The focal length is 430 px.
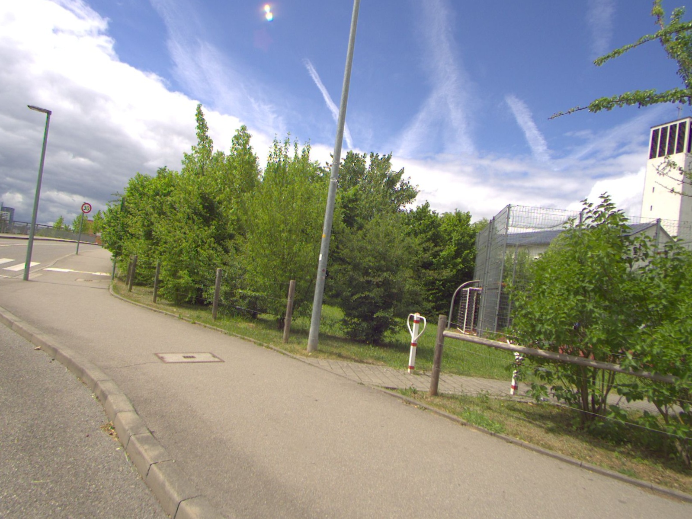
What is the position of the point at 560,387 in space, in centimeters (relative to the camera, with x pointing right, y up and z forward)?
(384, -221, 767)

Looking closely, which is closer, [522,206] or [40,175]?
[40,175]

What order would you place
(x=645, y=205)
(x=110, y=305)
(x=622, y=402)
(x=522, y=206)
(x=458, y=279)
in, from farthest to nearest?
(x=645, y=205)
(x=458, y=279)
(x=522, y=206)
(x=110, y=305)
(x=622, y=402)

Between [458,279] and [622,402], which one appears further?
[458,279]

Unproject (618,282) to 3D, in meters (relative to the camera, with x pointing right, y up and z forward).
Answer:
(2.85, -0.23, 4.53)

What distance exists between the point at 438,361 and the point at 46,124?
43.3ft

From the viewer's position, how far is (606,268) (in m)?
4.26

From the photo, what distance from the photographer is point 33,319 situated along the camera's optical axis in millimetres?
7038

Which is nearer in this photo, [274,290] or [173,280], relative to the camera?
[274,290]

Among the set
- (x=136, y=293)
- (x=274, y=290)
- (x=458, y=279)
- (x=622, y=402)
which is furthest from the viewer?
(x=458, y=279)

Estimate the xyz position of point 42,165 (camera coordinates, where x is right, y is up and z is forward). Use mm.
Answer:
(-9236, 2729, 12831)

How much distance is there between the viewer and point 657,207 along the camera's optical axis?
76439 mm

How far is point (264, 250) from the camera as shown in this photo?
9.28m

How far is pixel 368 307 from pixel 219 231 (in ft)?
20.4

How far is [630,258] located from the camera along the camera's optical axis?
4.94 meters

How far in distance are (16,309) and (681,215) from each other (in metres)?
90.6

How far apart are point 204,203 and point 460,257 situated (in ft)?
49.5

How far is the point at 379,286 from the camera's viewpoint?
9.20 m

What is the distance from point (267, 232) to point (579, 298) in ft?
18.4

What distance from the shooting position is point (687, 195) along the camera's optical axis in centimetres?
592

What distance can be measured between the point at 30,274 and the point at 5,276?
3.76 ft

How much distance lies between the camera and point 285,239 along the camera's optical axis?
803cm

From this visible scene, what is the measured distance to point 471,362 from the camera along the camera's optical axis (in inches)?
350
